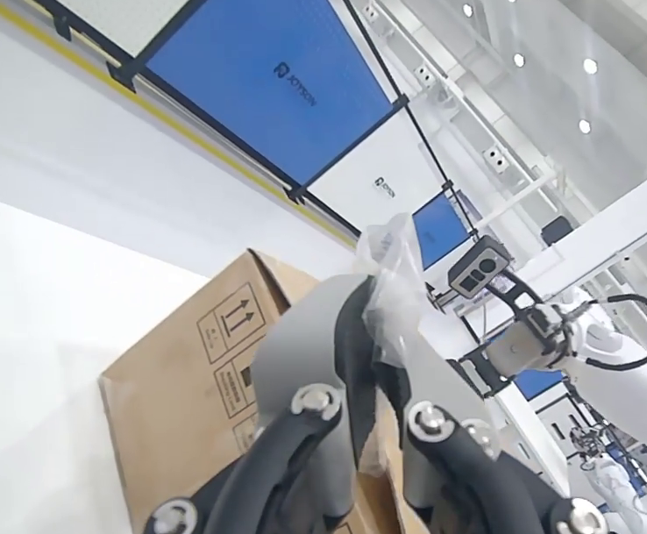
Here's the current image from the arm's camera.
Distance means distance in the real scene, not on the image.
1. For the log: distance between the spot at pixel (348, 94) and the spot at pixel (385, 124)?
Around 44.5 centimeters, point to point.
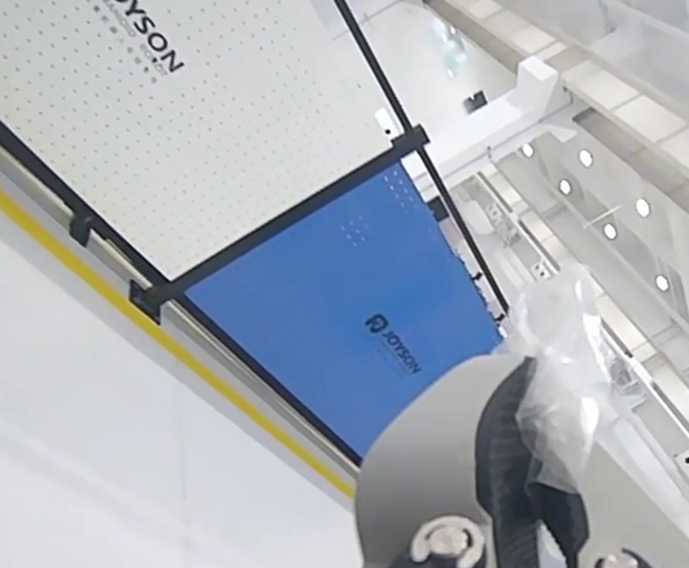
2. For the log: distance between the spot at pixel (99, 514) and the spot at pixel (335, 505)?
Around 132.1 centimeters, point to point.
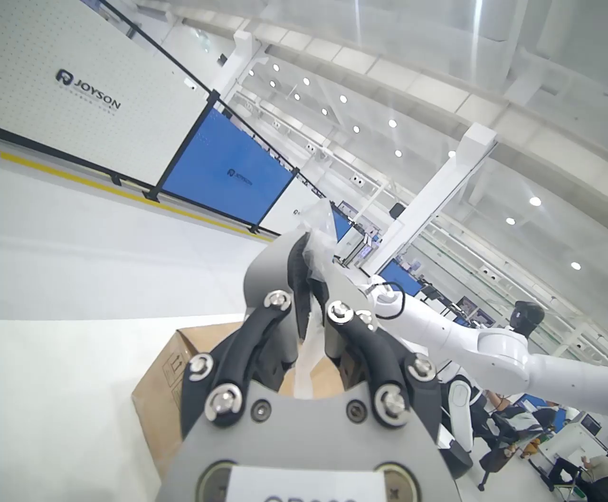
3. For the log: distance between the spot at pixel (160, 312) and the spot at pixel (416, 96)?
Around 617.8 centimeters, point to point.
